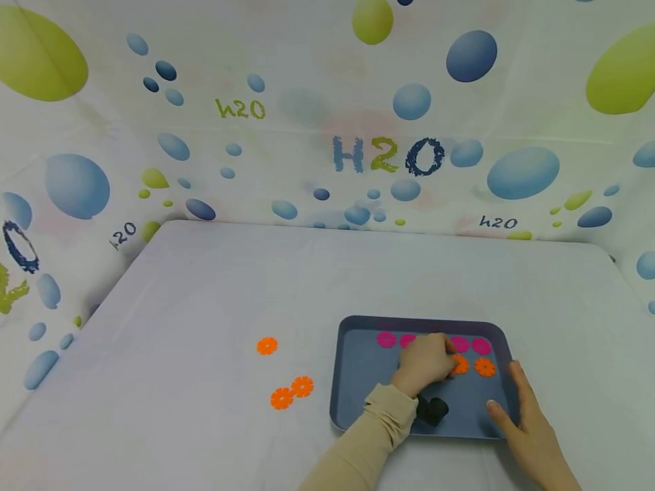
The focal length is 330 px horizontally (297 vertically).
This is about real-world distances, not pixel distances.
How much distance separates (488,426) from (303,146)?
0.57 meters

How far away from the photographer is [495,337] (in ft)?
1.69

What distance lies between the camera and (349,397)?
485mm

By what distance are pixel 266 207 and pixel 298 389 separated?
0.41 meters

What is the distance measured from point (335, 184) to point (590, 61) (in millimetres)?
445

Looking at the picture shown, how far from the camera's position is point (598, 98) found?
0.44 meters

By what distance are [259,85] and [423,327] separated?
51.3cm

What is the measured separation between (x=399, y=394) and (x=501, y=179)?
18.33 inches

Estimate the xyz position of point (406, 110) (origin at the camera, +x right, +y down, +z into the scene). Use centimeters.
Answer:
(12.6, -23.9, 50.9)

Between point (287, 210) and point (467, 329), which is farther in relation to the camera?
point (287, 210)

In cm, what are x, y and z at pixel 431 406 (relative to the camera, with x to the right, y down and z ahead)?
(14.0, 24.1, 42.8)

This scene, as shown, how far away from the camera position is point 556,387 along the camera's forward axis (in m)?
0.58

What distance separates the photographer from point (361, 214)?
712mm

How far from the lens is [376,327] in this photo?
1.818 ft

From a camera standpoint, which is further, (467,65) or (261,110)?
(261,110)

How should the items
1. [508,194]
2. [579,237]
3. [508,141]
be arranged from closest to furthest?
[508,141]
[508,194]
[579,237]

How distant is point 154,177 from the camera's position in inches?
27.95

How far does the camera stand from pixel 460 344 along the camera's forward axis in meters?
0.53

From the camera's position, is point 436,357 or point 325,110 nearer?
point 436,357

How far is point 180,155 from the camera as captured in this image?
640 millimetres

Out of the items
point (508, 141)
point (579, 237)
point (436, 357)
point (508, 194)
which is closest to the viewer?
point (436, 357)

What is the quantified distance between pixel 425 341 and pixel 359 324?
0.410 feet

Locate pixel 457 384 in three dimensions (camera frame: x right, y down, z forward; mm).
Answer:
(198, 236, 481)
